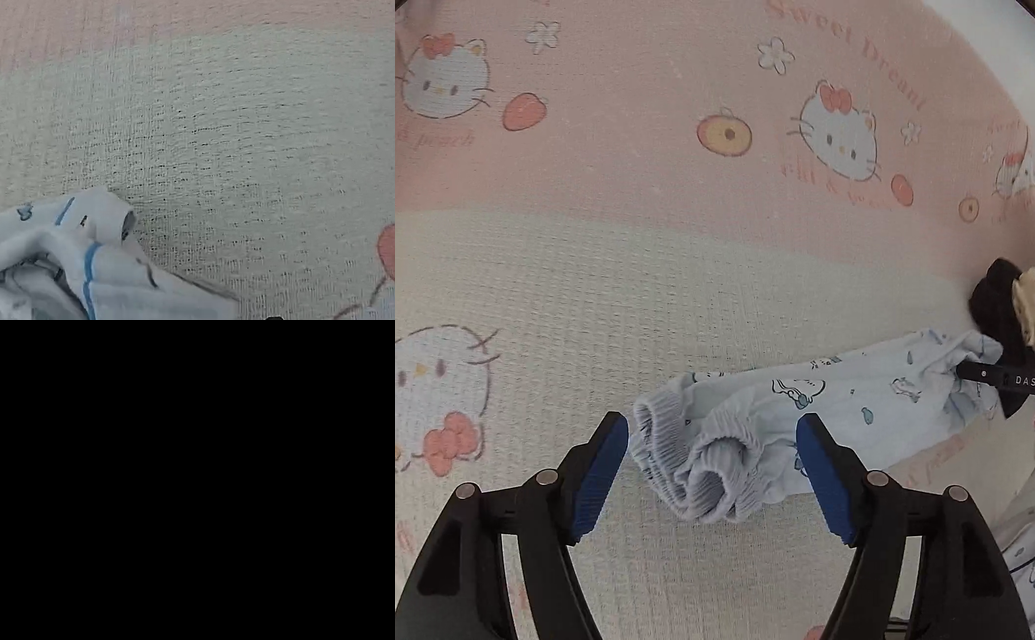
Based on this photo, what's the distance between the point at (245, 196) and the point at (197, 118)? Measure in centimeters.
3.5
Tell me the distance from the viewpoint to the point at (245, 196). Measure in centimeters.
13.6
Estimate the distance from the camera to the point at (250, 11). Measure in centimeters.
16.5
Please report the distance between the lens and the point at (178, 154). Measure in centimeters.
14.1
